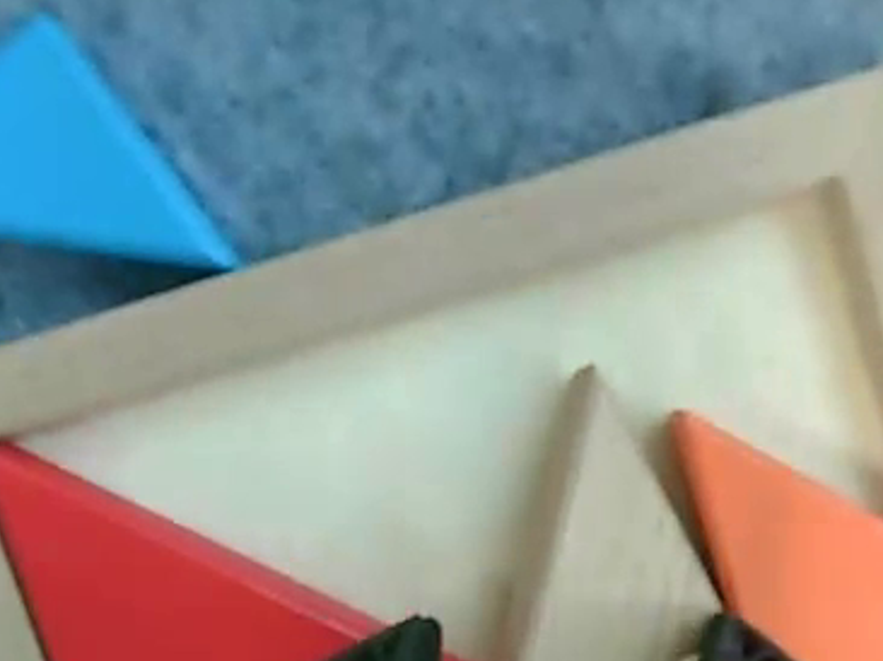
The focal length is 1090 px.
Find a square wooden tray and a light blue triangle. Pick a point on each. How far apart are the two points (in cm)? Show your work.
Square wooden tray: pixel (838, 360), depth ≈ 12.9 cm
Light blue triangle: pixel (25, 150), depth ≈ 11.8 cm
Gap across the image ≈ 9.3 cm
Depth gap = 12.9 - 11.8 = 1.1 cm
Distance = √(gap across the image² + depth gap²) = √(9.3² + 1.1²) = 9.4 cm
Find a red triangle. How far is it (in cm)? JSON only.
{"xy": [170, 633], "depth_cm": 12.2}
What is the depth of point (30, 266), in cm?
12.8
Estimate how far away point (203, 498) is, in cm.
12.6
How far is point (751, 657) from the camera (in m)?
0.11
